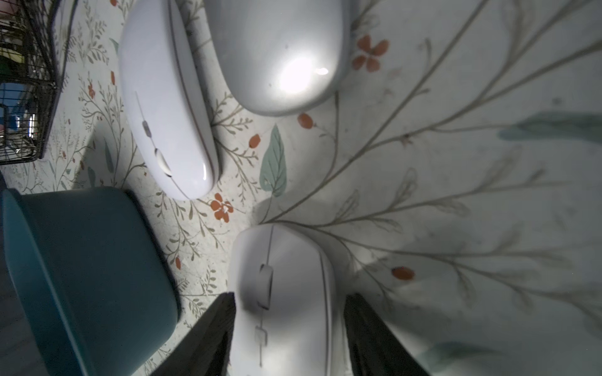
Is the closest approach of the TCP's axis to the grey mouse at x=281, y=42 within 4 centimetres? Answer: No.
wrist camera: gripper needs up or down to point at the white mouse at x=166, y=111? Answer: up
Relative to the gripper, is the white mouse at x=166, y=111 on the left? Answer: Yes.
What's the z-distance of the grey mouse at x=281, y=42 from the camera? (Unit: centimetres) Just the number. Answer: 7.1
